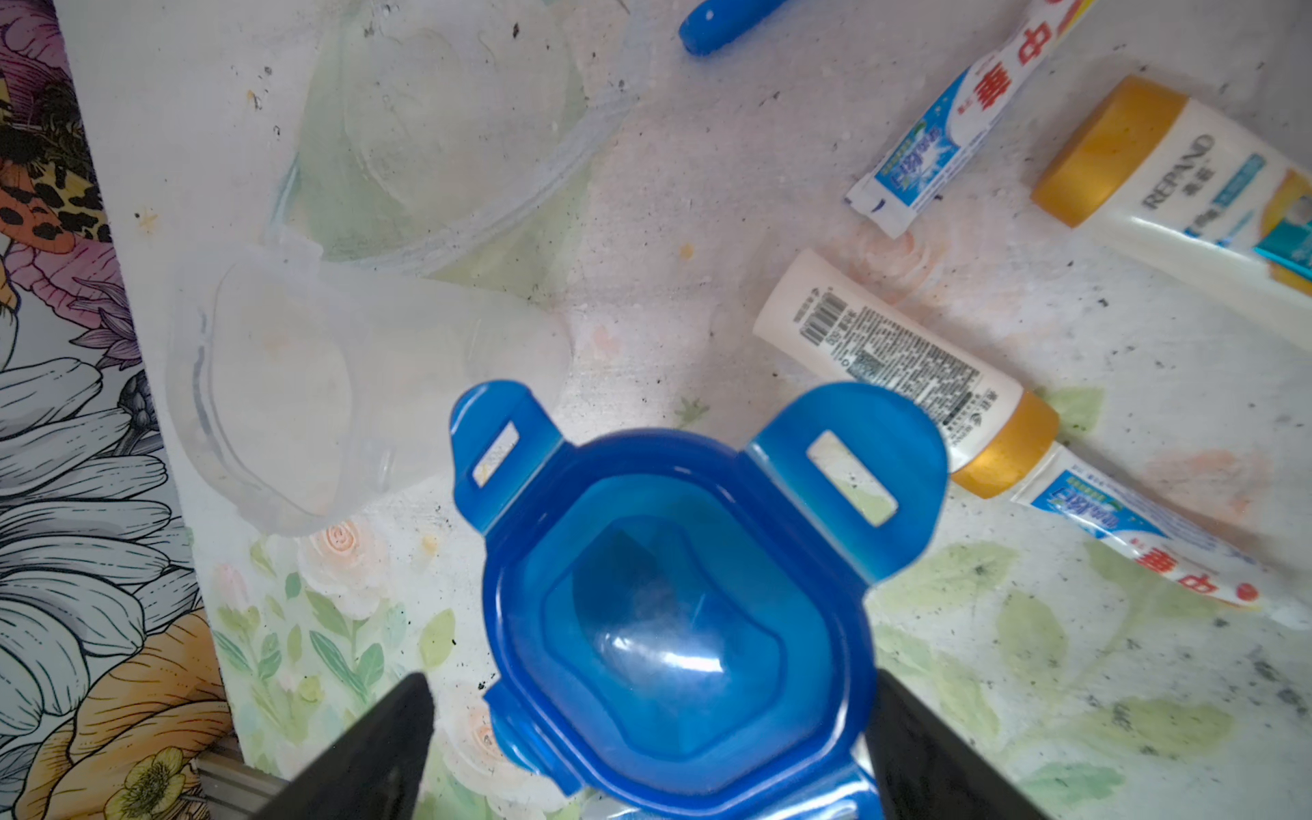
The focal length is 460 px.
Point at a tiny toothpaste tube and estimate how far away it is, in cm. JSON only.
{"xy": [940, 143], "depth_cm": 17.8}
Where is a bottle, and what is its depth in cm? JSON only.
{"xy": [1159, 178], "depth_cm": 15.1}
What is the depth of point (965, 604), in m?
0.216
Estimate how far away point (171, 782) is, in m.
0.438
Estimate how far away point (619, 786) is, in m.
0.102
